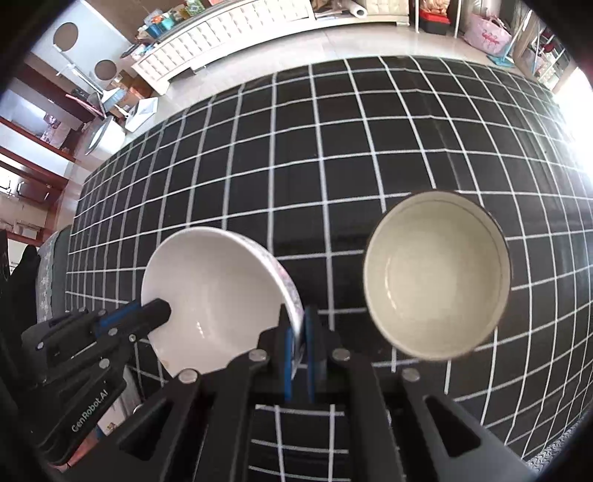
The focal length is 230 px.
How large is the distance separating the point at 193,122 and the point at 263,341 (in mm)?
339

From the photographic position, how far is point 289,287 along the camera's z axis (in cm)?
11.2

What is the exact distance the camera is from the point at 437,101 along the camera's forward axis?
191 millimetres

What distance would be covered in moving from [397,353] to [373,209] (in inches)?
5.00

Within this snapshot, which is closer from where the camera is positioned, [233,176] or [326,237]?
[326,237]

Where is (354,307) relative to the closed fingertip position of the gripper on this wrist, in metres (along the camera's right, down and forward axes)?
(0.046, 0.009, 0.051)

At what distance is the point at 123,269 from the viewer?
10.45 inches

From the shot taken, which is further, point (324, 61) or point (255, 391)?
point (324, 61)

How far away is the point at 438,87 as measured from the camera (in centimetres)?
19.3

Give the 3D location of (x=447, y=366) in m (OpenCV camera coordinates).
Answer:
(0.130, 0.100, 0.148)

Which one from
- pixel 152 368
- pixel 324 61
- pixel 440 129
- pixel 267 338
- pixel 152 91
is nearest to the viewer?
pixel 267 338

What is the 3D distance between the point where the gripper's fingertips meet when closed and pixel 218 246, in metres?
0.064

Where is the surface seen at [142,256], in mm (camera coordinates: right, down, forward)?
(-211, 6, 256)

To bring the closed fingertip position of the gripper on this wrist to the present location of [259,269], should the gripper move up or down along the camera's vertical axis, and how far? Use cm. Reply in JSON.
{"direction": "up", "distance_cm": 2.6}

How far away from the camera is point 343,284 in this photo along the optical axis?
0.610ft

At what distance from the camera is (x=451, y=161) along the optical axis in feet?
0.581

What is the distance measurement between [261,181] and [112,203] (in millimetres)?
318

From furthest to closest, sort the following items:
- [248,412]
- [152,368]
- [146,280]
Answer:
[152,368]
[146,280]
[248,412]

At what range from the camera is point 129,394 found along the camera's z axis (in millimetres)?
203

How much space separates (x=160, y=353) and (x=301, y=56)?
51.04 inches

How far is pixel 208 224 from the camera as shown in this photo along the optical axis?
23.4 centimetres

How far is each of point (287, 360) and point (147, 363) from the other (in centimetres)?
26.5

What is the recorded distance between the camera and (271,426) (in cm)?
17.5

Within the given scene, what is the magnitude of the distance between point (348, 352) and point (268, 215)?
0.161 metres

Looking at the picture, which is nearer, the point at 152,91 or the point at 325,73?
the point at 325,73

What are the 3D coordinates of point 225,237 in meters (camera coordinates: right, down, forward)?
(-0.040, -0.008, 0.121)

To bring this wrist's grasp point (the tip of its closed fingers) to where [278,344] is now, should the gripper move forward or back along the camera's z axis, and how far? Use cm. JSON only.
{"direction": "back", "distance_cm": 4.2}
